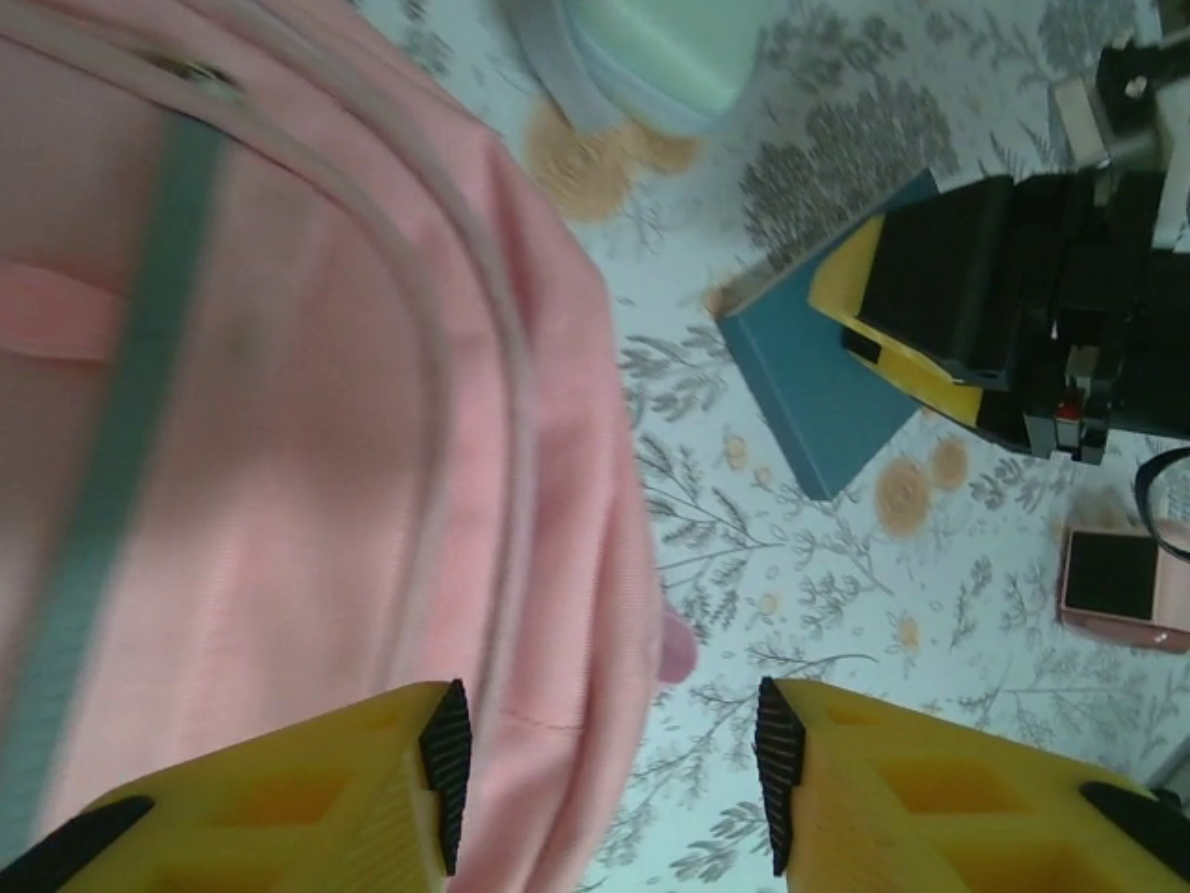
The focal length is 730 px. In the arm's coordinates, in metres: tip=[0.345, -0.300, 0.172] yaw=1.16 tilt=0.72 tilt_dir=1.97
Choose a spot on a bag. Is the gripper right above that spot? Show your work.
Bag: pixel (411, 479)
Going straight down, the gripper lands at: (442, 625)
Offset right in the picture ≈ -0.008 m
Offset up in the picture ≈ 0.031 m
Picture right, in the arm's axes = (cos(yaw), sin(yaw)) = (cos(1.16), sin(1.16)) = (0.399, 0.917)
Picture up, in the arm's axes = (-sin(yaw), cos(yaw)) = (-0.917, 0.399)
Move = offset right × picture right + offset up × picture up = -0.008 × (0.399, 0.917) + 0.031 × (-0.917, 0.399) = (-0.032, 0.005) m
Target = tip + move = (0.345, -0.300) + (-0.032, 0.005) = (0.313, -0.295) m
Distance to move = √((-0.032)² + 0.005²) = 0.032 m
Lined up (within 0.02 m)? 0.032 ≥ 0.02, so no
